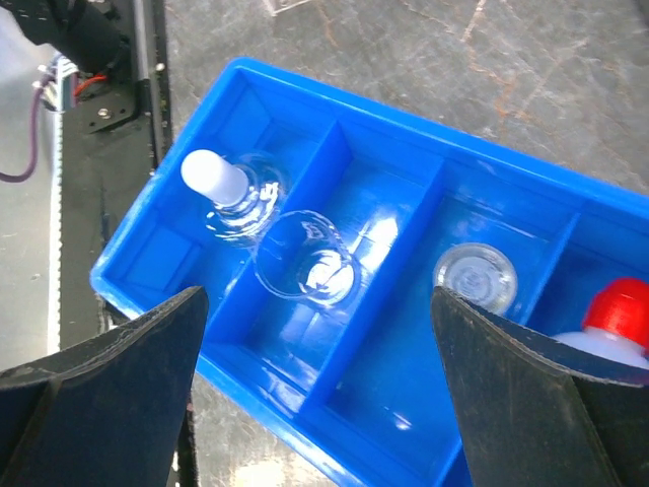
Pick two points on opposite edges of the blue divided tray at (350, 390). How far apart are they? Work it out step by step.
Actual span ≈ 19.7 cm
Edges: (260, 421), (466, 134)
Span in pixels = √((466 − 260)² + (421 − 134)²) = 353 px
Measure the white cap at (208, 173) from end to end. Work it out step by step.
Actual span ≈ 4.6 cm
Edges: (185, 159), (244, 196)
Span in pixels = √((244 − 185)² + (196 − 159)²) = 70 px
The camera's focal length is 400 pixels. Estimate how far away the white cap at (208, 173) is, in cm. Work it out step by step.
Depth = focal length × actual span / span in pixels = 400 × 4.6 / 70 = 26.3 cm
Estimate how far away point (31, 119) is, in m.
0.469
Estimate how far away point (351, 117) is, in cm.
26.4
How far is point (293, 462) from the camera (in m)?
0.284
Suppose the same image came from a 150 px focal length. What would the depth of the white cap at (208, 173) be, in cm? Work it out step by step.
Depth = focal length × actual span / span in pixels = 150 × 4.6 / 70 = 9.9 cm
